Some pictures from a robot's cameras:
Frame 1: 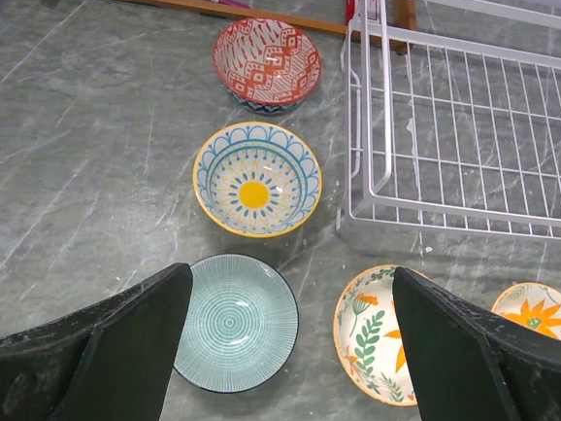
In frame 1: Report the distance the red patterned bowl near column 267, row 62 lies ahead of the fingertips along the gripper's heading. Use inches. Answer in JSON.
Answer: {"value_in": 14}
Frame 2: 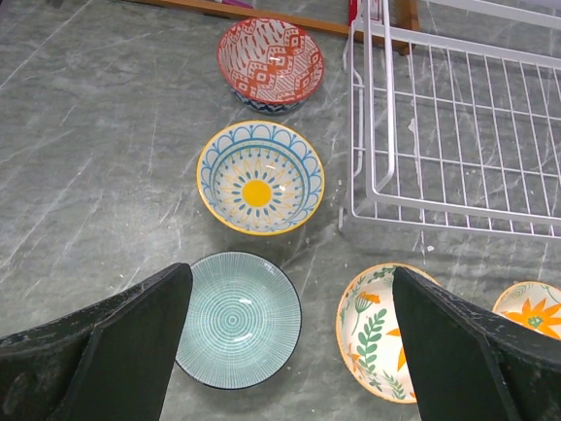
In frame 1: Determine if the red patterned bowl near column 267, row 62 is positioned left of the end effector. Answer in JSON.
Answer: {"value": true}
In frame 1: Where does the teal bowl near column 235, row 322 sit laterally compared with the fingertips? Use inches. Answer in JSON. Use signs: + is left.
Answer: {"left_in": 2}
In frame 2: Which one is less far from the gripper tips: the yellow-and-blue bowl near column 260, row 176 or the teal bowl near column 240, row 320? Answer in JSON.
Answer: {"value": "teal bowl"}
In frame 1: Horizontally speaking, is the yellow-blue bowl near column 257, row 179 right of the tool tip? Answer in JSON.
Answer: {"value": false}
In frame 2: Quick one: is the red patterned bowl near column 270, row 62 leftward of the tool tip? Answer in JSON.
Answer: {"value": true}
